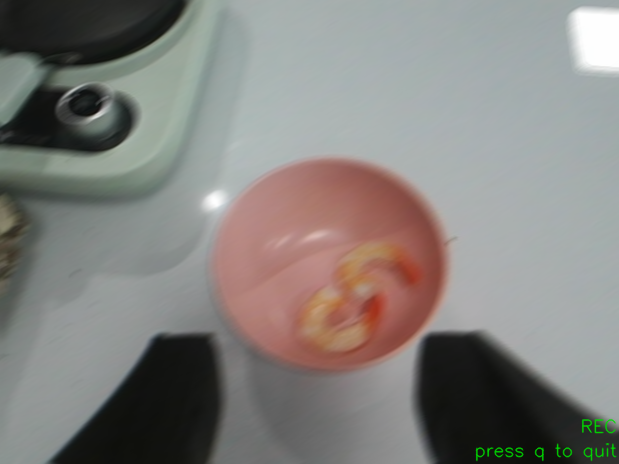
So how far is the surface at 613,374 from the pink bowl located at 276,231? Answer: The distance is about 22.2 cm.
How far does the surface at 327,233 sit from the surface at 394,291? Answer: 5.9 cm
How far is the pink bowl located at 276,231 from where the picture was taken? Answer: 34.9 cm or so.
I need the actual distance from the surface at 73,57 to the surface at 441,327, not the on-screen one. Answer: 30.6 cm
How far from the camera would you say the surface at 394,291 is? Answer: 33.9 cm or so.
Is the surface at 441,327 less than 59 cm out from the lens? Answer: yes
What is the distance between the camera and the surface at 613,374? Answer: I'd estimate 32.9 cm.
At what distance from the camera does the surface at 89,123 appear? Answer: Close to 33.3 cm.
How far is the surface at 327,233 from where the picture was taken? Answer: It's 36.1 cm away.
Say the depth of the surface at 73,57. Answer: 37.3 cm from the camera.
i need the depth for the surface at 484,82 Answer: Approximately 44.4 cm.
